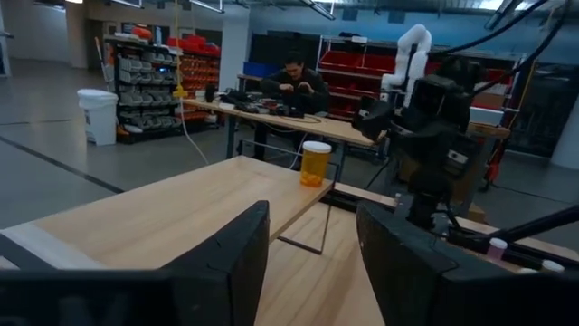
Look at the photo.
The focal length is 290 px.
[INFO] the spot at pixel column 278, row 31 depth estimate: 509.3 cm
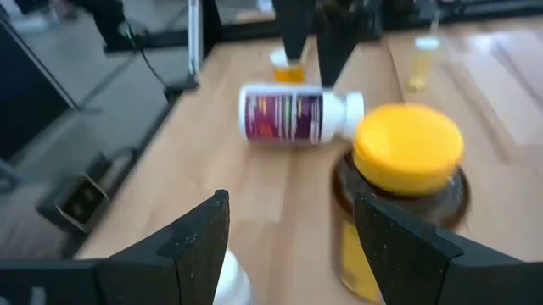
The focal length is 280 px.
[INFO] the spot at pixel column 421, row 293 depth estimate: 6.7 cm
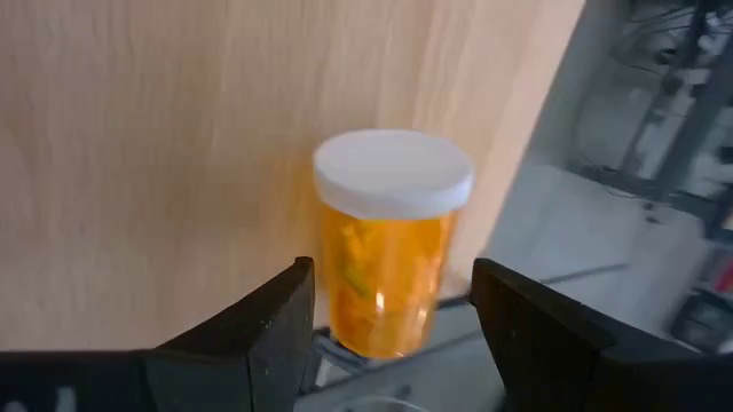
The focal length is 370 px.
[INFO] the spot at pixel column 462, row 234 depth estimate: 18.7 cm
